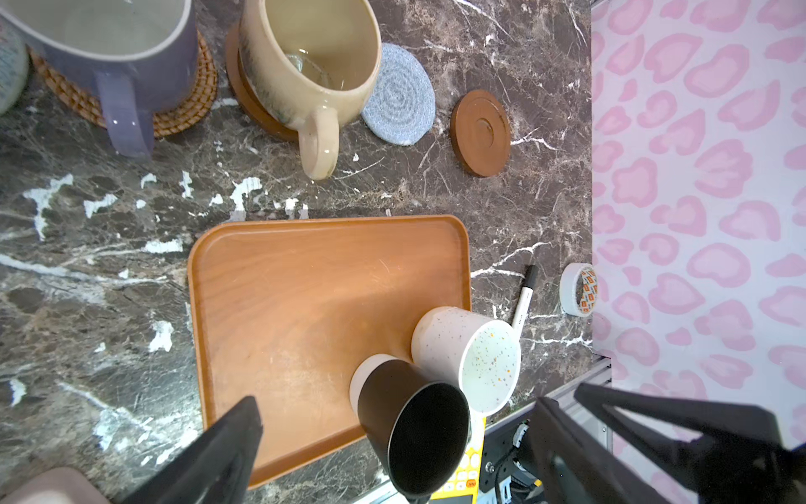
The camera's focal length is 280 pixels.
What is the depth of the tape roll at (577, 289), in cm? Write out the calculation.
Actual size ≈ 9.0 cm
Edge pixels: (577, 316), (579, 263)
Size in pixels = √((579 − 577)² + (316 − 263)²) = 53 px
Distance = focal length × actual size ÷ size in pixels = 280 × 9.0 ÷ 53 = 47.5 cm
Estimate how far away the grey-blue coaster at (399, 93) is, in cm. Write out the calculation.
Actual size ≈ 10.4 cm
Edge pixels: (389, 142), (415, 58)
Size in pixels = √((415 − 389)² + (142 − 58)²) = 88 px
Distance = focal length × actual size ÷ size in pixels = 280 × 10.4 ÷ 88 = 33.1 cm
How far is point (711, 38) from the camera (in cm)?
47.0
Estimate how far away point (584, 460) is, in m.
0.07
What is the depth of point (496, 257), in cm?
42.7
